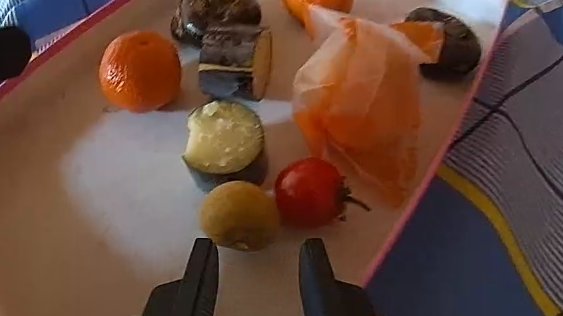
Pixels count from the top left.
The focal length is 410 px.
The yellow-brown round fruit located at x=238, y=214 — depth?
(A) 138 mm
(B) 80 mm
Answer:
A
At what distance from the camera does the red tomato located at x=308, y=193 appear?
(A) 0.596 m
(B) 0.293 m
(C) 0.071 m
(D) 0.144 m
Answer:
D
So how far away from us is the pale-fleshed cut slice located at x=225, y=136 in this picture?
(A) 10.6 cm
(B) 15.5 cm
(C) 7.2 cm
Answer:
B
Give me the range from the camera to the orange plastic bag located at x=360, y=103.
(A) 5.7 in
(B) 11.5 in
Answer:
A
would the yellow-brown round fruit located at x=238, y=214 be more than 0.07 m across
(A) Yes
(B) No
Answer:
B
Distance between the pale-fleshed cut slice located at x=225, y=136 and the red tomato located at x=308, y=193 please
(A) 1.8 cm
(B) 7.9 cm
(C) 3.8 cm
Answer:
C
